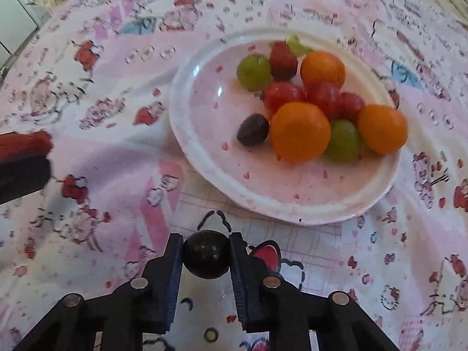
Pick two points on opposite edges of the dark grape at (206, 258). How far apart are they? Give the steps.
Physical size ~ 2.6 cm
Edge pixels: (206, 229), (206, 279)
Apparent size = 279 - 229 = 50 px
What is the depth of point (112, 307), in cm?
6.4
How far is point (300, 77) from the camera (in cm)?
18.8
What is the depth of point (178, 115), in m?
0.162
